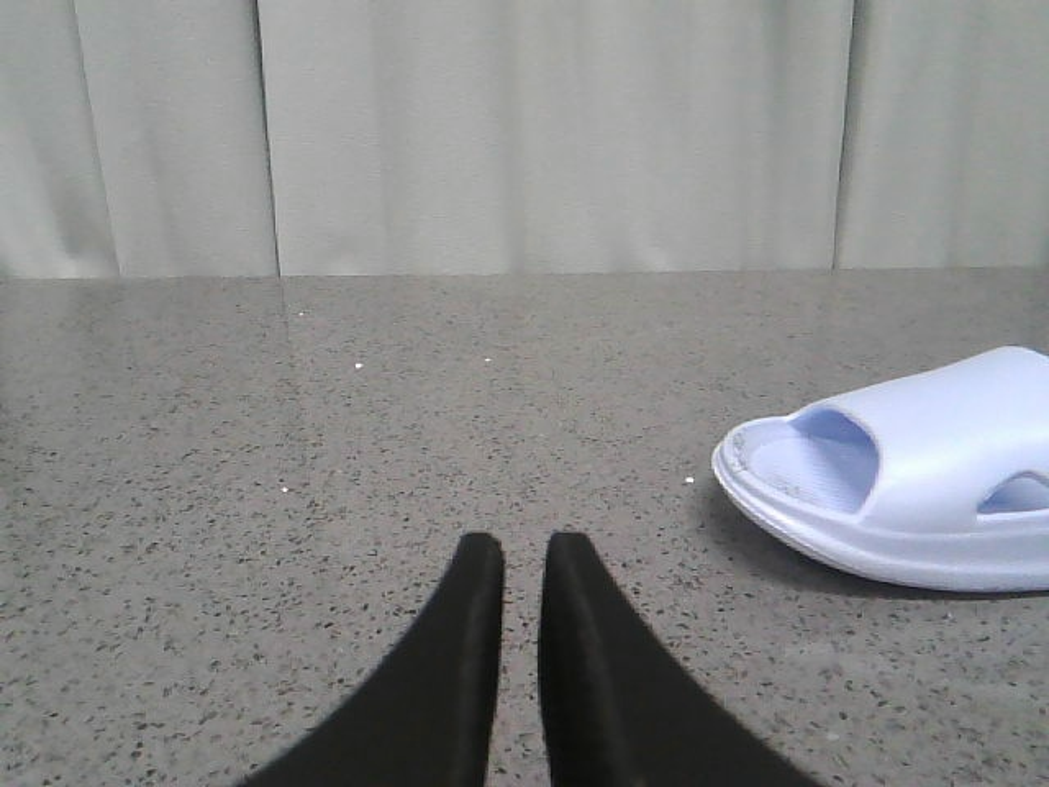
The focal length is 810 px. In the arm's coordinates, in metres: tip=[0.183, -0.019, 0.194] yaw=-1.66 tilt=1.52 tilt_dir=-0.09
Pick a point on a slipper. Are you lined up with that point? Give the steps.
Slipper: pixel (908, 479)
Going straight down, the gripper lands: below the picture
Offset right in the picture ≈ 0.122 m
Offset up in the picture ≈ 0.125 m
Picture right, in the arm's axes = (cos(yaw), sin(yaw)) = (cos(-1.66), sin(-1.66)) = (-0.089, -0.996)
Picture up, in the arm's axes = (-sin(yaw), cos(yaw)) = (0.996, -0.089)
Move = offset right · picture right + offset up · picture up = 0.122 · (-0.089, -0.996) + 0.125 · (0.996, -0.089) = (0.114, -0.133) m
New position = tip + move = (0.183, -0.019) + (0.114, -0.133) = (0.297, -0.152) m
Length of the move = √(0.114² + (-0.133)²) = 0.175 m
Lined up (within 0.02 m)? 0.175 ≥ 0.02, so no
